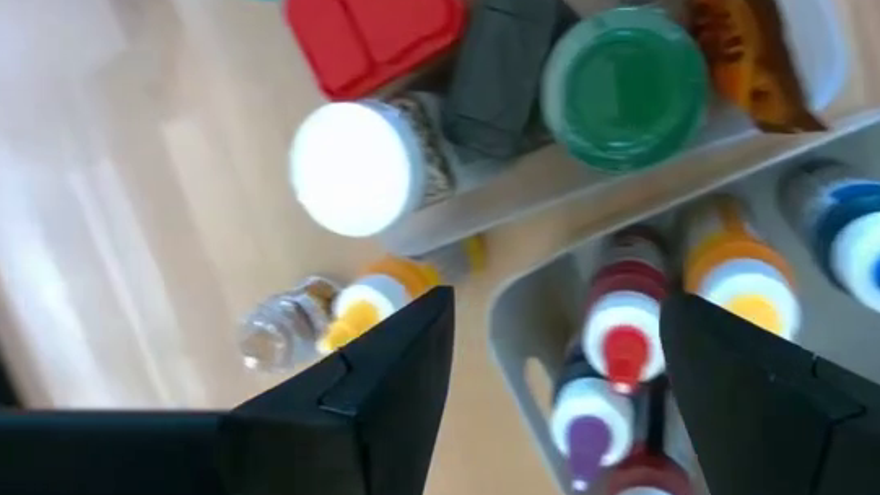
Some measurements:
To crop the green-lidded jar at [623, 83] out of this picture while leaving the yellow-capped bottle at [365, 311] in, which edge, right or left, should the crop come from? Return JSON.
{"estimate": "right"}
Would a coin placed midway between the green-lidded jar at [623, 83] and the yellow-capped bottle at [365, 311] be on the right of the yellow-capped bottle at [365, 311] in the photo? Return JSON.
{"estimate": "yes"}
